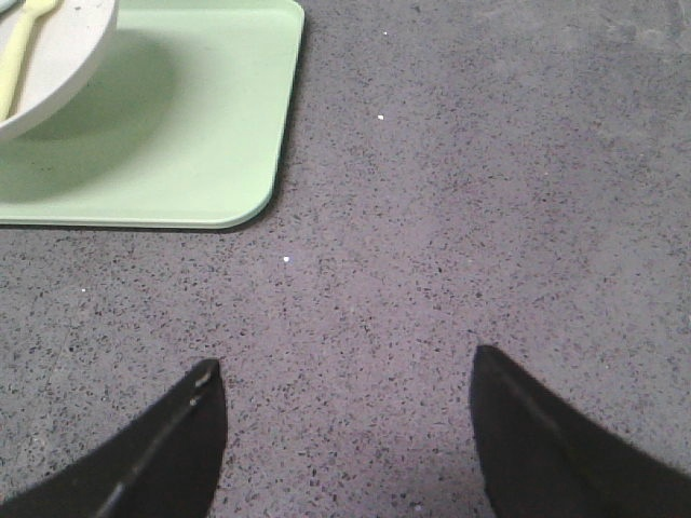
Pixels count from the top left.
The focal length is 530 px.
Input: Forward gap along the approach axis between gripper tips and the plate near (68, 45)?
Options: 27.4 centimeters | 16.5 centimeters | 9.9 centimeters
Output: 27.4 centimeters
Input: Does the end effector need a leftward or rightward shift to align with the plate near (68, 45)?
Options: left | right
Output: left
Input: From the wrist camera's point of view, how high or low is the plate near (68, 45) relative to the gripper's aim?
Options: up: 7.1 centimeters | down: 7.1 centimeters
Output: up: 7.1 centimeters
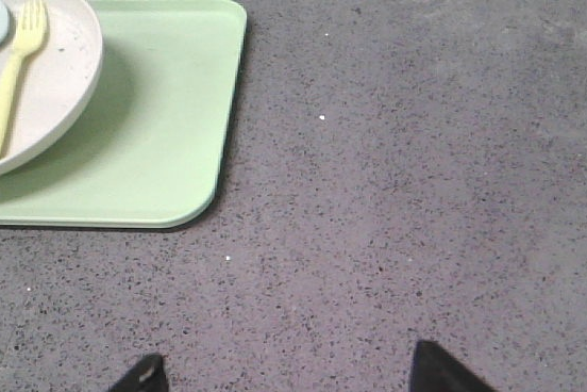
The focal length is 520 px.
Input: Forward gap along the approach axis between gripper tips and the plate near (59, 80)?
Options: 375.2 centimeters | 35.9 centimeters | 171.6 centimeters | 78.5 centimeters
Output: 35.9 centimeters
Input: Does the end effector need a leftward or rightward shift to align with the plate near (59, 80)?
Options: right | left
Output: left
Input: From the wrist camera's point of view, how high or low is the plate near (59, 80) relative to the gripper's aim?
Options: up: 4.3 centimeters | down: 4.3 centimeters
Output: up: 4.3 centimeters
